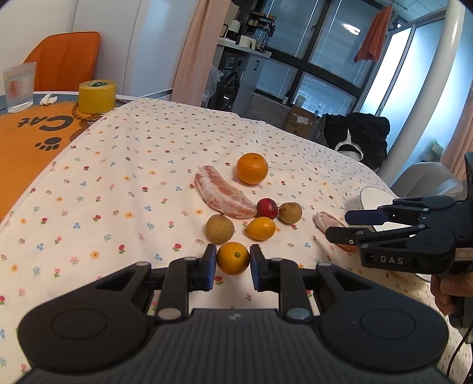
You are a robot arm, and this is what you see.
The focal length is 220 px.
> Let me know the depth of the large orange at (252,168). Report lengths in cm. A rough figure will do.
Maybe 28 cm.
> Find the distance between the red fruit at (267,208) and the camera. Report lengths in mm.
That's 237 mm.
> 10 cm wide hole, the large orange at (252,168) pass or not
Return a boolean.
true
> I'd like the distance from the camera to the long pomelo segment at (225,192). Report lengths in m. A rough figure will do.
Roughly 0.23 m.
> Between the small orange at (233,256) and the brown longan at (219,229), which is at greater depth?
The brown longan is more distant.
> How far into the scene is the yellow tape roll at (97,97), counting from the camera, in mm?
Roughly 314 mm from the viewpoint.
